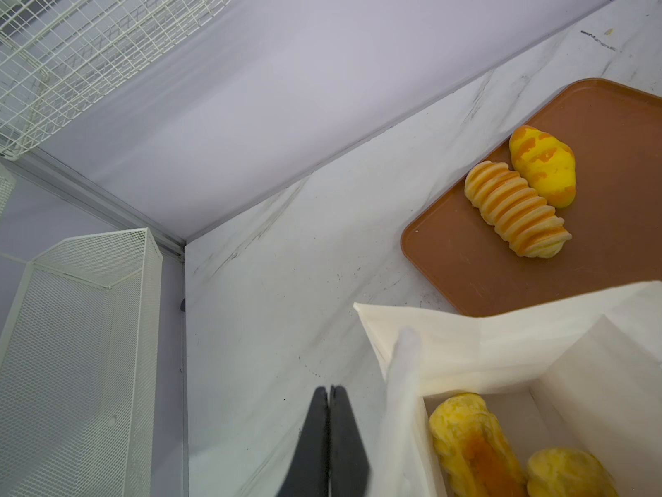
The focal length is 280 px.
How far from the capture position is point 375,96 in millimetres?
506

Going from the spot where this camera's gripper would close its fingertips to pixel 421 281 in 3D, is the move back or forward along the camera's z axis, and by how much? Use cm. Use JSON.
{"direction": "forward", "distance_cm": 29.8}

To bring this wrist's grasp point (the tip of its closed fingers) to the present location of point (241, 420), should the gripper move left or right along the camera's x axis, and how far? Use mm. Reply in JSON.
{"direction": "left", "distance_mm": 128}

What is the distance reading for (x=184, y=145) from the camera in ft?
1.568

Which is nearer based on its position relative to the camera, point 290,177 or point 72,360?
point 72,360

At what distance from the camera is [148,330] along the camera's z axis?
31.6 cm

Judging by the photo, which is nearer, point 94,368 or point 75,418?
point 75,418

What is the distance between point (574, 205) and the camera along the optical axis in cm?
35.7

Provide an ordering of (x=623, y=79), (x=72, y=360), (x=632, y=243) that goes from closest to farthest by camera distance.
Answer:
(x=632, y=243) < (x=72, y=360) < (x=623, y=79)

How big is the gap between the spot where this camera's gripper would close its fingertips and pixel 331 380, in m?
0.312

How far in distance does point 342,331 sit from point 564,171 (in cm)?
34.8

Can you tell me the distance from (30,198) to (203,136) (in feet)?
0.841

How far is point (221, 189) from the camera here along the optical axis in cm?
56.6

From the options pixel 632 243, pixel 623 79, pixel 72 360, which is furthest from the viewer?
pixel 623 79

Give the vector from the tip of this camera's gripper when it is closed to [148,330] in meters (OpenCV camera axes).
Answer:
(-0.204, 0.036, 0.221)

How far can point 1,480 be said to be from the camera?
0.844 feet

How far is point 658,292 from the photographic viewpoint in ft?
0.393

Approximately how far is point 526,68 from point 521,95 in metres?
0.061

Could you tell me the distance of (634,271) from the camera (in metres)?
0.308

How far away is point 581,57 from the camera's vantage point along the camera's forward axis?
0.445 meters

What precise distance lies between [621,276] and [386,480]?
0.395 m

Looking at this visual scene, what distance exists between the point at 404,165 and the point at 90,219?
550 mm

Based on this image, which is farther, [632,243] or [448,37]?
[448,37]

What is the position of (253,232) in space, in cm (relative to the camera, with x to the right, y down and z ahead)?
(-15.2, -3.0, 55.0)

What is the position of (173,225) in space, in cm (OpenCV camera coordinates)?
(-33.8, -4.6, 60.1)

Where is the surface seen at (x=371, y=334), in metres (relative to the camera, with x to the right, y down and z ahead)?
(0.020, 0.039, 0.136)

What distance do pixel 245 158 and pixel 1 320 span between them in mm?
378
